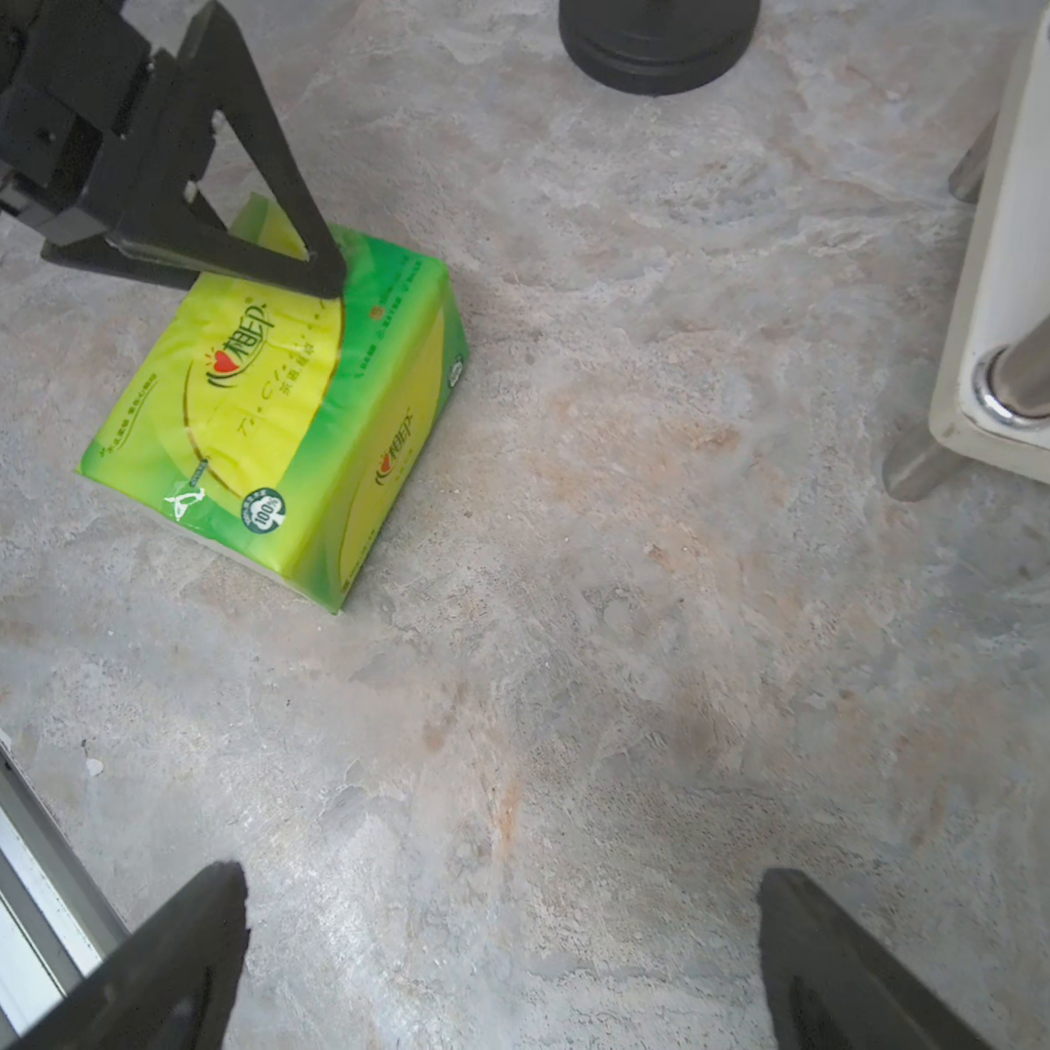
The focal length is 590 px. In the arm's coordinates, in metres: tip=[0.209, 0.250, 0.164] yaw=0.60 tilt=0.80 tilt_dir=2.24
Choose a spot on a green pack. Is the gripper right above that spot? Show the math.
Green pack: pixel (264, 431)
Going straight down, the gripper lands at: (528, 820)
Gap right in the image ≈ -0.096 m
Gap up in the image ≈ 0.129 m
Image right, in the arm's axes = (cos(yaw), sin(yaw)) = (cos(0.60), sin(0.60)) = (0.825, 0.565)
Image up, in the arm's axes = (-sin(yaw), cos(yaw)) = (-0.565, 0.825)
Move = gap right × image right + gap up × image up = -0.096 × (0.825, 0.565) + 0.129 × (-0.565, 0.825) = (-0.152, 0.052) m
New position = tip + move = (0.209, 0.250) + (-0.152, 0.052) = (0.057, 0.302) m
Distance to move = √((-0.152)² + 0.052²) = 0.161 m
Lined up (within 0.02 m)? 0.161 ≥ 0.02, so no
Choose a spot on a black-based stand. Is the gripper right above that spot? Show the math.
Black-based stand: pixel (649, 45)
Going straight down, the gripper lands at: (528, 820)
Gap right in the image ≈ 0.073 m
Gap up in the image ≈ 0.384 m
Image right, in the arm's axes = (cos(yaw), sin(yaw)) = (cos(0.60), sin(0.60)) = (0.825, 0.565)
Image up, in the arm's axes = (-sin(yaw), cos(yaw)) = (-0.565, 0.825)
Move = gap right × image right + gap up × image up = 0.073 × (0.825, 0.565) + 0.384 × (-0.565, 0.825) = (-0.157, 0.358) m
New position = tip + move = (0.209, 0.250) + (-0.157, 0.358) = (0.052, 0.608) m
Distance to move = √((-0.157)² + 0.358²) = 0.391 m
Lined up (within 0.02 m)? 0.391 ≥ 0.02, so no
